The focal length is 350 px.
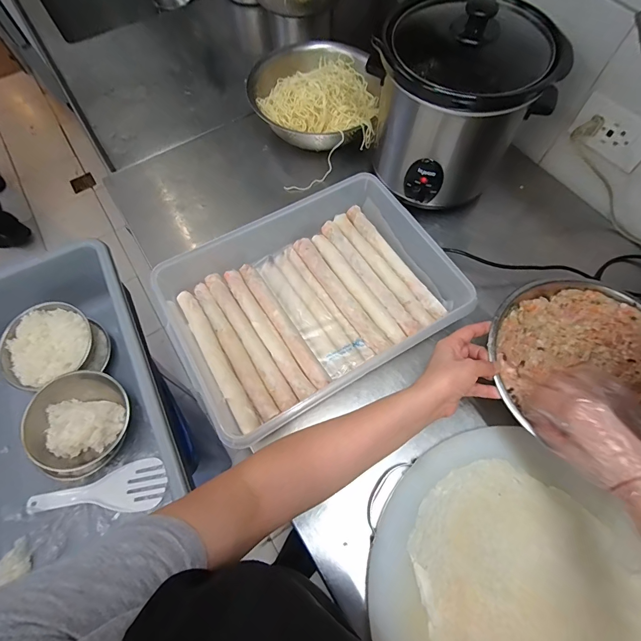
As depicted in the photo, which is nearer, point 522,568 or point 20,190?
point 522,568

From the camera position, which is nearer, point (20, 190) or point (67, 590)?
point (67, 590)

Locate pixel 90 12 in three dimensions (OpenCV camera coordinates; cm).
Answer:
(-69.3, -92.5, 106.1)

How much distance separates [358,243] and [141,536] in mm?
449

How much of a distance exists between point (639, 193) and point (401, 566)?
0.637m

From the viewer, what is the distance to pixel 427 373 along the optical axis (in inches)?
15.51

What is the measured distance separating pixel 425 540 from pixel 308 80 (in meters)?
0.725

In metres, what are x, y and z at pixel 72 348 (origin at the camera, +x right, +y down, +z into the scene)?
(-0.475, 0.053, 0.676)

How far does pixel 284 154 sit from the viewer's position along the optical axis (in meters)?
0.693

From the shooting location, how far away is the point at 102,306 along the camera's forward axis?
0.831 meters

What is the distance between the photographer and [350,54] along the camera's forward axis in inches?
27.36

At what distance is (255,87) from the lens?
0.655m

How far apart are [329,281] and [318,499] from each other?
0.966ft

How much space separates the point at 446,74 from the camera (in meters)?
0.521

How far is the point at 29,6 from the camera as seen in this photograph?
2.966 ft

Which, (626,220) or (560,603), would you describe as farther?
(626,220)

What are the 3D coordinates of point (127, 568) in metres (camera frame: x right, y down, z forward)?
(-0.114, 0.146, 0.208)

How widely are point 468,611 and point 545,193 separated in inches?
27.00

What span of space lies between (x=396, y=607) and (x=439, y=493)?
128 millimetres

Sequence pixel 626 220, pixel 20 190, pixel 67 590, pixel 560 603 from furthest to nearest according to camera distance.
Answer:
pixel 20 190 → pixel 626 220 → pixel 560 603 → pixel 67 590

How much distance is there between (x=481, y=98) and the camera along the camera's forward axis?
1.548 feet

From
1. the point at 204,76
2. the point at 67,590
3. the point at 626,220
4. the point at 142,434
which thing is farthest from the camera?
the point at 204,76

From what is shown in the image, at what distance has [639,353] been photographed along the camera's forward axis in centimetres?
42.8
